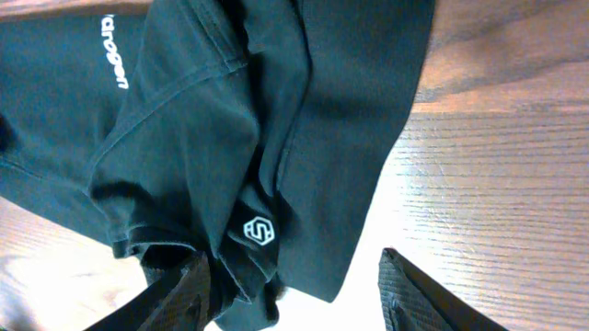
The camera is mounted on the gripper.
the garment at column 205, row 115 depth estimate: 18.5 cm.
the small white logo at column 259, row 230 depth estimate: 18.5 cm.
the small white logo at column 259, row 230 measured width: 1.6 cm.
